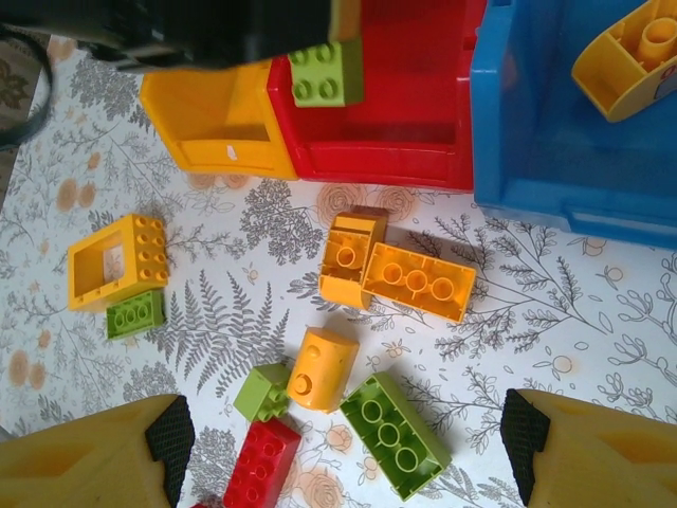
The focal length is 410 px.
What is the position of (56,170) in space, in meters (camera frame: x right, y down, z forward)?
(-0.341, -0.099, 0.489)

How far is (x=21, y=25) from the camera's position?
0.396ft

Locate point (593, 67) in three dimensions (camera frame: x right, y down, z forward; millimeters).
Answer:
(125, -92, 202)

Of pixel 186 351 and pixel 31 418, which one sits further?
pixel 31 418

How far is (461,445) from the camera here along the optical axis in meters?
0.237

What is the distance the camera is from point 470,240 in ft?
0.830

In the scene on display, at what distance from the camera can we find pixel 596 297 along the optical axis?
0.218 meters

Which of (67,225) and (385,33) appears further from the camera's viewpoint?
(67,225)

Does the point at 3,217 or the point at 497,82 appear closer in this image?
the point at 497,82

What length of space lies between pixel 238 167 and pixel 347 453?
21.4 centimetres

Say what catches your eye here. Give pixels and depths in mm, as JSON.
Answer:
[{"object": "red bin", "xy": [413, 127], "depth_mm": 279}, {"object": "orange lego", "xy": [629, 53], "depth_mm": 196}]

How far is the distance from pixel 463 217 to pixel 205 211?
0.222 m

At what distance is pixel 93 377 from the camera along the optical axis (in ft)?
1.312

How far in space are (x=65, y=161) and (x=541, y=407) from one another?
0.563m

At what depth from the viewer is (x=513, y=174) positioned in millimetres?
205

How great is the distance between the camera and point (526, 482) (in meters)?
0.084

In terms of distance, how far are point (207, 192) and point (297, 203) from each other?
98 mm

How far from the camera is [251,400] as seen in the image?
27.2 cm
